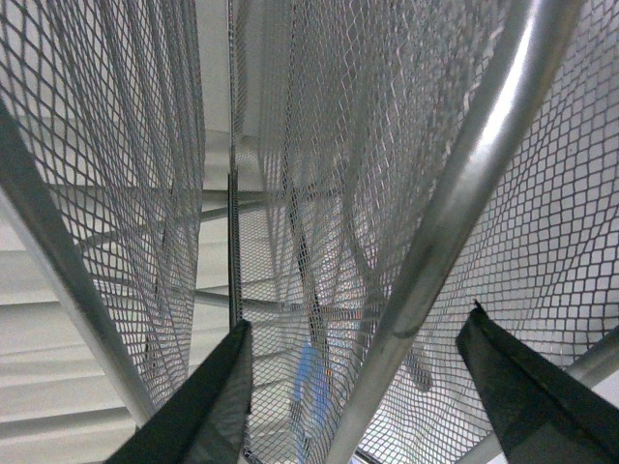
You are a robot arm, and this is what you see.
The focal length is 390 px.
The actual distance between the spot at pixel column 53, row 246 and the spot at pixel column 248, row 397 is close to 0.057 m.
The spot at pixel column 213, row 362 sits 0.081 m from the camera.
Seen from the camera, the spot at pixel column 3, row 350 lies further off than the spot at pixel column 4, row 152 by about 0.454 m.
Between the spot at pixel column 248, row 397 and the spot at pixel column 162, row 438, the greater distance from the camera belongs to the spot at pixel column 248, row 397.
